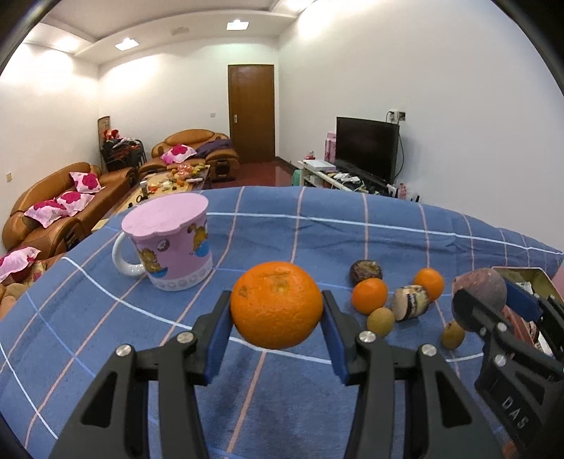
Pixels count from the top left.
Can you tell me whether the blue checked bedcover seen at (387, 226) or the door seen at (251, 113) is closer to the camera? The blue checked bedcover, I think.
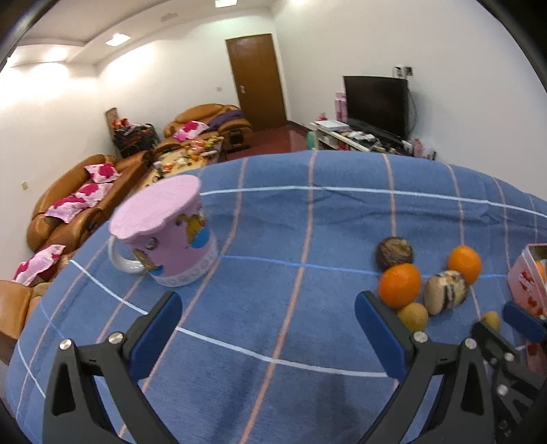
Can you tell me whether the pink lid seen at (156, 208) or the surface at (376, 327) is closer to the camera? The surface at (376, 327), I think.
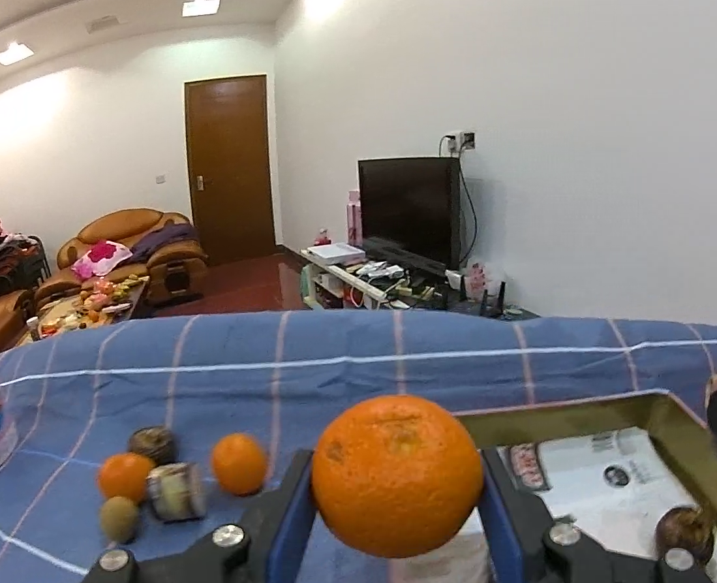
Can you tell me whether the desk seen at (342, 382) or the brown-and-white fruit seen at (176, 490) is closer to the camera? The brown-and-white fruit, I think.
